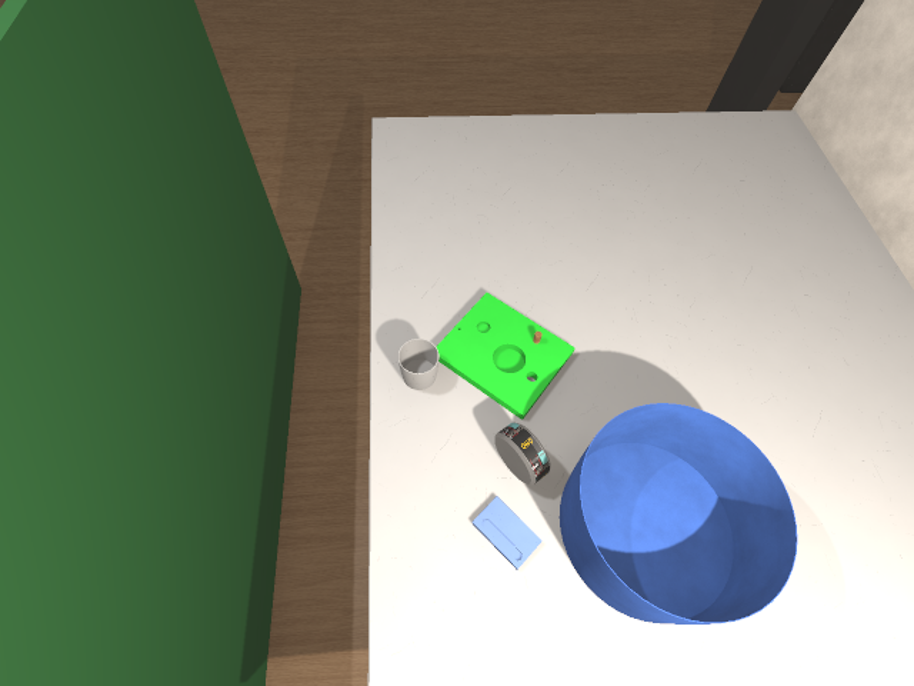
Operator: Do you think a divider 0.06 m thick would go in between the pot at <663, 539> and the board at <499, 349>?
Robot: yep
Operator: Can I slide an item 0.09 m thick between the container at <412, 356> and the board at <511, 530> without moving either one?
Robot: yep
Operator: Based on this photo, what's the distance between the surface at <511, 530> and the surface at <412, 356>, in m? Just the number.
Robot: 0.30
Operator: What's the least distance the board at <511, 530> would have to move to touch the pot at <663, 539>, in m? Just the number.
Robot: 0.03
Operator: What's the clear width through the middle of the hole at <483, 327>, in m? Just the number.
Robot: 0.02
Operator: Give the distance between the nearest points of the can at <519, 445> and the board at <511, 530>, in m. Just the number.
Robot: 0.04
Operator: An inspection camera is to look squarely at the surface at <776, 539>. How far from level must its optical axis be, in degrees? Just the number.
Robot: 1
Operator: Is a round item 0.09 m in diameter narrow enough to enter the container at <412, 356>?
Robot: nope
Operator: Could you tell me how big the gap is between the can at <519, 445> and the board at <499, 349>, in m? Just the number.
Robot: 0.03
